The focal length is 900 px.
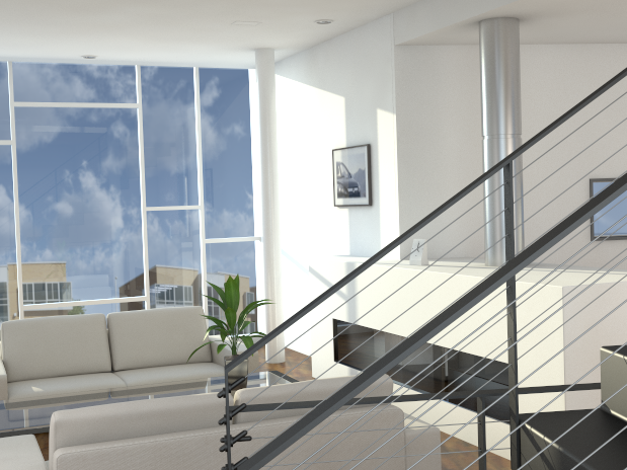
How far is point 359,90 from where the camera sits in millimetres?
6136

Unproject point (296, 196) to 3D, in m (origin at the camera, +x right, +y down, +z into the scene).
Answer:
(-0.14, -0.32, 7.26)

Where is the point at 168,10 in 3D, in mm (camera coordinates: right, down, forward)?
(-867, -1344, 5393)

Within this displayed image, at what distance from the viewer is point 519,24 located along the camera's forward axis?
194 inches

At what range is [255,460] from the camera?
53.3 inches

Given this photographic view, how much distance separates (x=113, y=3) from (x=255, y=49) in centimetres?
182

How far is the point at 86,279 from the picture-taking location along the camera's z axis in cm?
737

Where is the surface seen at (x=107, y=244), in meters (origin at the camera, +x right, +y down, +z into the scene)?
(-1.69, 0.08, 7.43)

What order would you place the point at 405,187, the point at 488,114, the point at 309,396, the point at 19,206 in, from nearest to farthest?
the point at 309,396, the point at 488,114, the point at 405,187, the point at 19,206

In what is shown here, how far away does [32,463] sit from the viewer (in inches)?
125

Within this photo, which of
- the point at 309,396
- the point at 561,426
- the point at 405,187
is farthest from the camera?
the point at 405,187

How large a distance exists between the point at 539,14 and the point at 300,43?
2258mm

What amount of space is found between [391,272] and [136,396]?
160cm

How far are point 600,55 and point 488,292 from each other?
4.89m

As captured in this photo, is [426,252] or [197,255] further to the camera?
[197,255]

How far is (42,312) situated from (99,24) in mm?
2591

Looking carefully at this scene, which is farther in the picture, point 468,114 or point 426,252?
point 468,114

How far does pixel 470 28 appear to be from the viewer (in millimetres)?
5163

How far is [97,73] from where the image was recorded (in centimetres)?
737

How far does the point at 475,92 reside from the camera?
5.73 m

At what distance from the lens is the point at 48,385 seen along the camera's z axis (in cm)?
514

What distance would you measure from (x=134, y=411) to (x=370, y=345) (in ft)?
8.56

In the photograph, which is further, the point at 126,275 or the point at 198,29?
the point at 126,275
